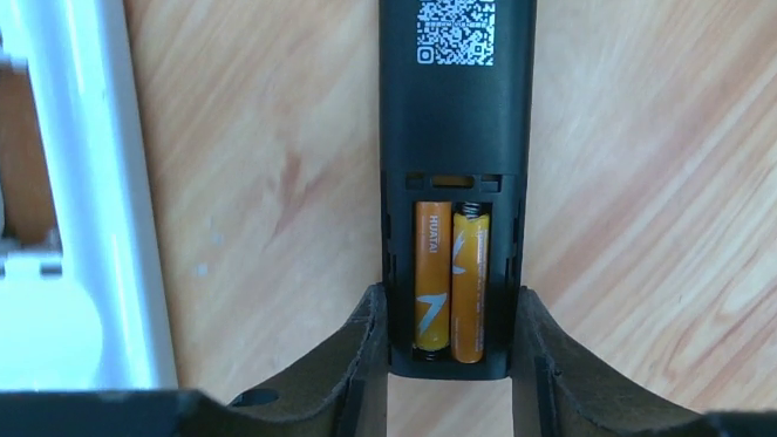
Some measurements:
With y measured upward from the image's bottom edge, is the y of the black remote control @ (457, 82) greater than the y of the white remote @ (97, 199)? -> yes
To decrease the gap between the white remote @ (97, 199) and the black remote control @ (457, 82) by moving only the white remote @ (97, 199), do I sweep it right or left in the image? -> right
